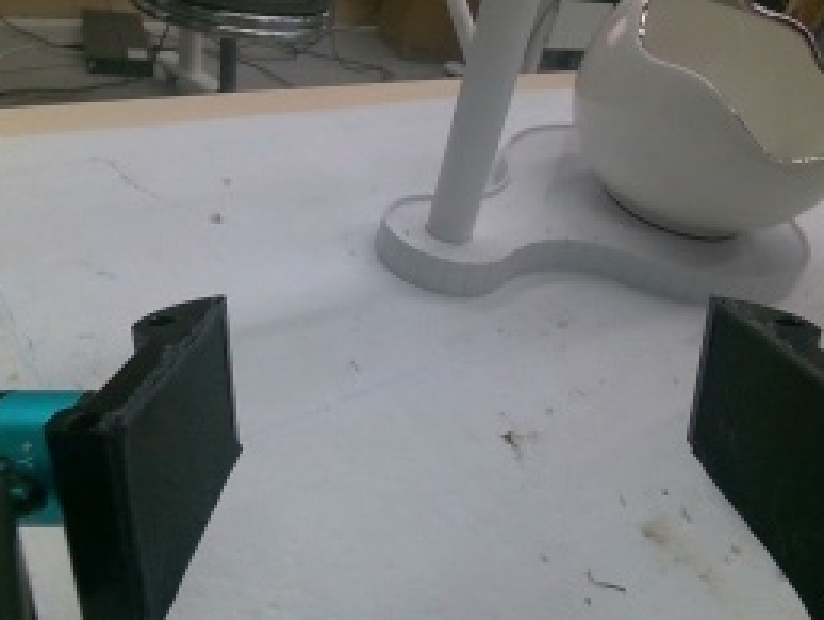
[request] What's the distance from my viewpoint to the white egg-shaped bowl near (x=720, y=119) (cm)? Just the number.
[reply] 28.3
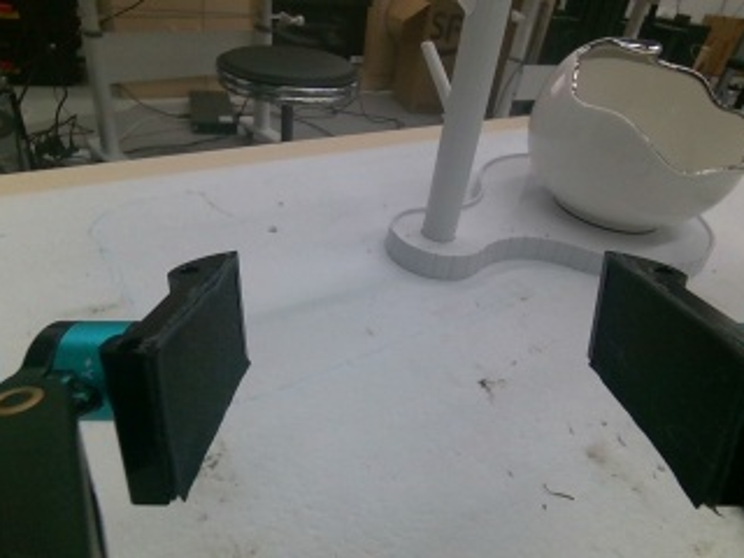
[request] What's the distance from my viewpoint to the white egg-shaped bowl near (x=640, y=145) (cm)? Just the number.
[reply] 27.9
